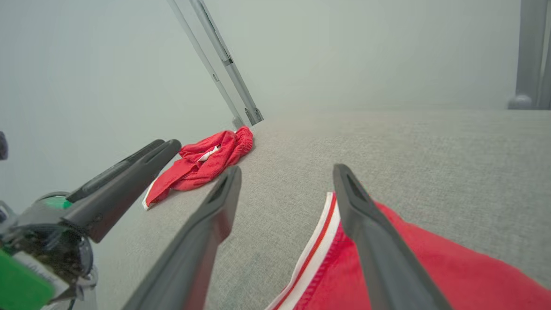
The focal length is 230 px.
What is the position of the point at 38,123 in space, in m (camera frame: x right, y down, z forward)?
(-0.737, -0.097, 0.701)

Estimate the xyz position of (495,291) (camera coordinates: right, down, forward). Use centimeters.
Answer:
(12.9, 8.0, 12.8)

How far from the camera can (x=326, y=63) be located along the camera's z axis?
0.74 metres

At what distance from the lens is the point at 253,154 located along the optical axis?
435mm

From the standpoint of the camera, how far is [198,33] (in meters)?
0.98

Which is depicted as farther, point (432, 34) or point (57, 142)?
point (57, 142)

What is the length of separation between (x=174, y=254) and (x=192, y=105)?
3.417ft

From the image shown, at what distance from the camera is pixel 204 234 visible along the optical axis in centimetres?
7.5

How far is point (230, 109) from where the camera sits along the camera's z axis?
1131 mm

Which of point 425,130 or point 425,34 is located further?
point 425,34

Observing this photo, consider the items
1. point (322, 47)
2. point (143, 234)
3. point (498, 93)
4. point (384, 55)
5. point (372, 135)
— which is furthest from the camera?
point (322, 47)

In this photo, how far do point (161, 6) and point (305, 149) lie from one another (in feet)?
3.00

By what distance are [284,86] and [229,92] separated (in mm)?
308

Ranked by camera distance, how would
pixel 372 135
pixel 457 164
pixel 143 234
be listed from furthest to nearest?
pixel 143 234 → pixel 372 135 → pixel 457 164

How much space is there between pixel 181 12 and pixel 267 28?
1.285 feet

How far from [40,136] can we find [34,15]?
36.2 centimetres

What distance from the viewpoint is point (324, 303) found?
150mm

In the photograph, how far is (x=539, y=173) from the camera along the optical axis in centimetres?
18.3

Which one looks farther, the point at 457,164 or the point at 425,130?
the point at 425,130

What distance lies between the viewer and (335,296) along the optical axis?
0.490 ft

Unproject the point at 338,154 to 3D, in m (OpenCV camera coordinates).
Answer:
(0.088, -0.001, 0.321)

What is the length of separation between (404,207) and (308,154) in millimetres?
166

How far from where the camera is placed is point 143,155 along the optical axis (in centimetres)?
21.1
